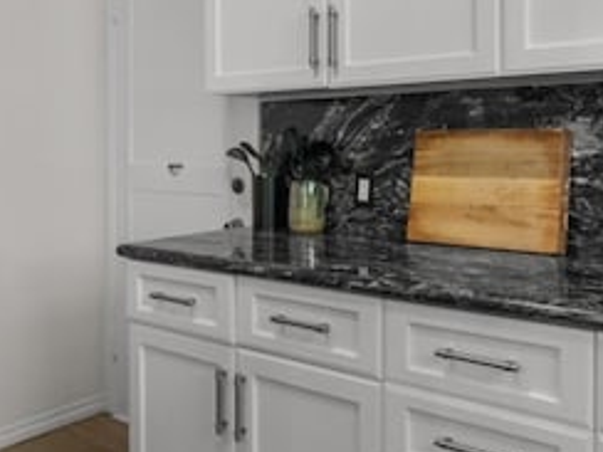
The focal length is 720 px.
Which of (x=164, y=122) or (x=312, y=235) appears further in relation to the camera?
(x=164, y=122)

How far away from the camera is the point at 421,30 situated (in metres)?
1.84

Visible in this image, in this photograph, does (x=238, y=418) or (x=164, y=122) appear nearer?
(x=238, y=418)

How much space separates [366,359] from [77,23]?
7.35ft

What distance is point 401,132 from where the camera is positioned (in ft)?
7.36

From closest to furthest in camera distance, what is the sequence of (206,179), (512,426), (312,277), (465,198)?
(512,426), (312,277), (465,198), (206,179)

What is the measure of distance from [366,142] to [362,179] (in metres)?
0.12

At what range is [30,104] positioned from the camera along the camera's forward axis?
9.97 feet

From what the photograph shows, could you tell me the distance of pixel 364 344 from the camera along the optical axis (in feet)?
5.36

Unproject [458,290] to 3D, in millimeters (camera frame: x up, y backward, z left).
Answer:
(-125, -1465, -321)

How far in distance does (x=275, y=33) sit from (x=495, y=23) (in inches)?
28.3

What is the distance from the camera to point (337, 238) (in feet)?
7.52

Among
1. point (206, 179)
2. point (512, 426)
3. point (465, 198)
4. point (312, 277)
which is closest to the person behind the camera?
point (512, 426)

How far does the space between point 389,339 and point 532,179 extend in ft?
2.21

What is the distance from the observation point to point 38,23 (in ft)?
9.91

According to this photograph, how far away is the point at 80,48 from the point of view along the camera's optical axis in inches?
125

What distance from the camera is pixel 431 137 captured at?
216 cm

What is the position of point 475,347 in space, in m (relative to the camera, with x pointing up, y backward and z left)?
(-0.24, -1.46, -0.35)

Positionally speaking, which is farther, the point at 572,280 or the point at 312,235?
the point at 312,235

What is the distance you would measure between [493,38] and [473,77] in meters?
0.12

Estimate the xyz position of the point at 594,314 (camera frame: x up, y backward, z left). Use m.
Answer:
(-0.15, -1.28, -0.52)

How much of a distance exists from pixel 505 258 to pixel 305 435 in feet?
2.23

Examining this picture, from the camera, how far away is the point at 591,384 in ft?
4.32
